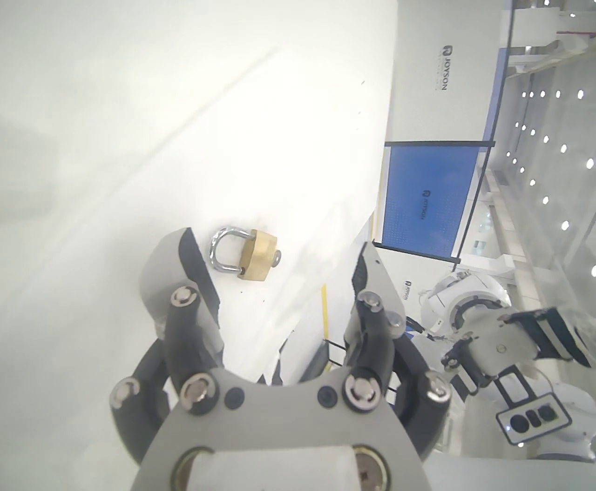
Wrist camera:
the padlock @ (246, 255) camera range - 19.3 cm
point (207, 140) camera range - 14.3 cm
point (426, 22) camera range - 183.9 cm
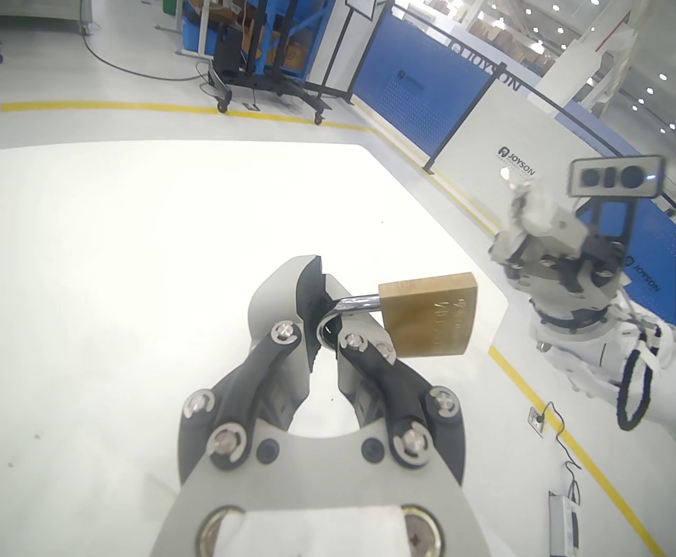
the lock @ (428, 316) camera range - 10.7 cm
point (562, 355) camera range - 26.6 cm
point (538, 75) camera range - 300.7 cm
